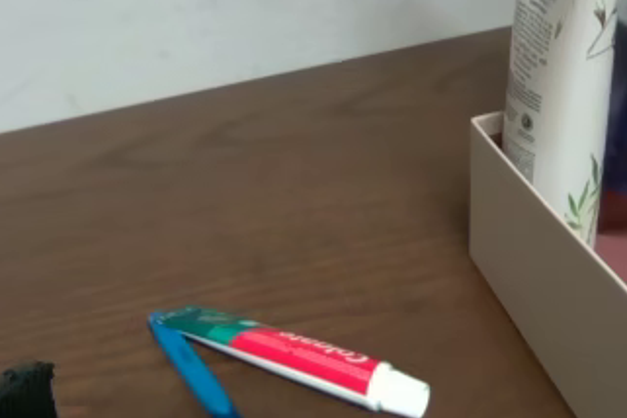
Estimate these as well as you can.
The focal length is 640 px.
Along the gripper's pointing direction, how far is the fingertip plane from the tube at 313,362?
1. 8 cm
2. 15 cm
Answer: 2
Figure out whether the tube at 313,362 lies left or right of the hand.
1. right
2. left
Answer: 2
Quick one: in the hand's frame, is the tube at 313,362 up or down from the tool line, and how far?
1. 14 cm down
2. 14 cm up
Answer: 1
